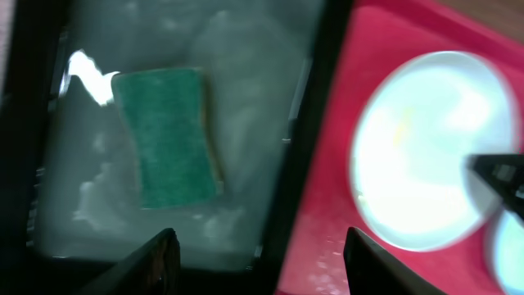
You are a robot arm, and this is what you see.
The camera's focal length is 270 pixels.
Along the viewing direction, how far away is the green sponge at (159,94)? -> Looks like 166 mm.
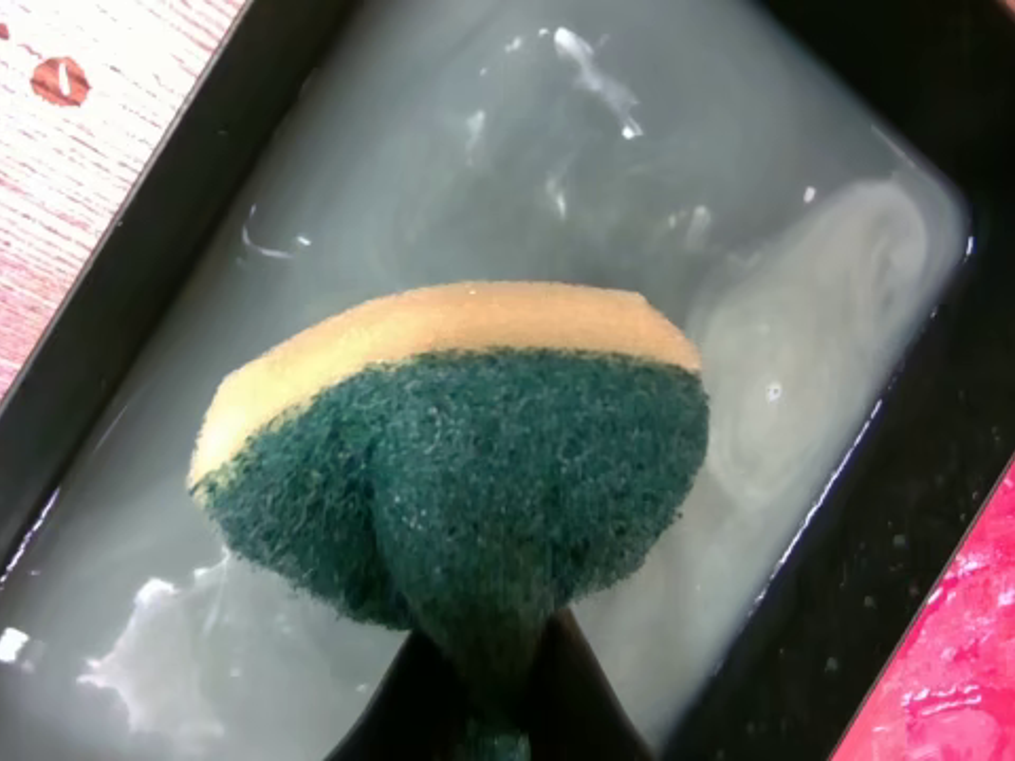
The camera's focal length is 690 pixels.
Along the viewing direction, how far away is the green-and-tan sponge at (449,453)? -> Looks like 71 mm.
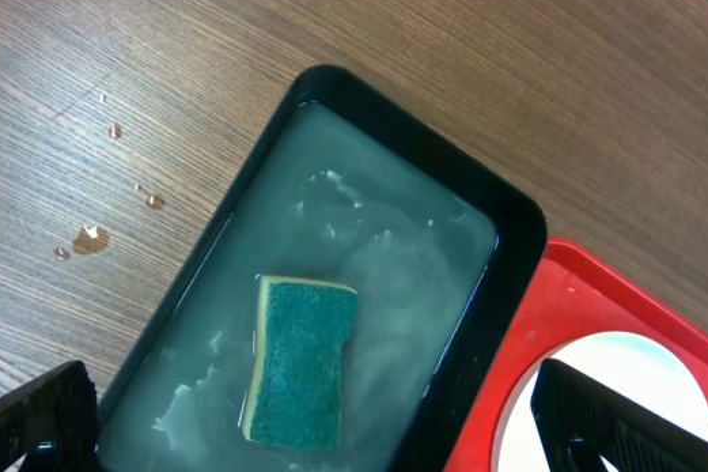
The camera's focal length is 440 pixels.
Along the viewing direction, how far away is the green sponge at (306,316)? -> Looks like 249 mm.
